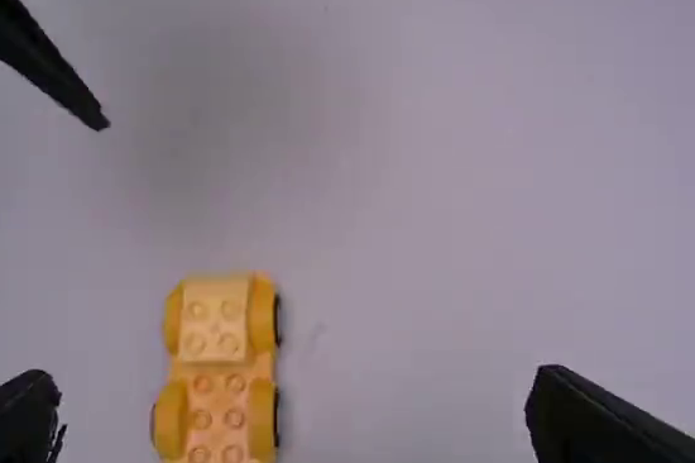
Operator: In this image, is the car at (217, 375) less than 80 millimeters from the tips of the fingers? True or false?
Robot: False
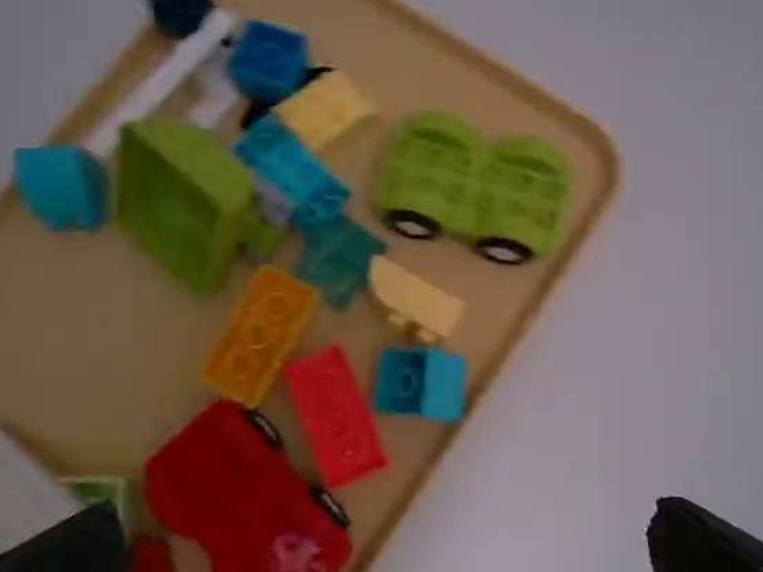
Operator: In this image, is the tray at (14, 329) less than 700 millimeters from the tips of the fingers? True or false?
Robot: True
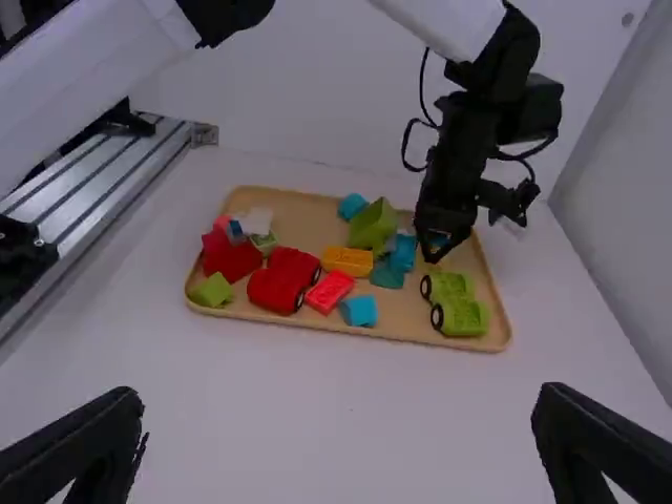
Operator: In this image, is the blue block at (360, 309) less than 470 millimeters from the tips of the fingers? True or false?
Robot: True
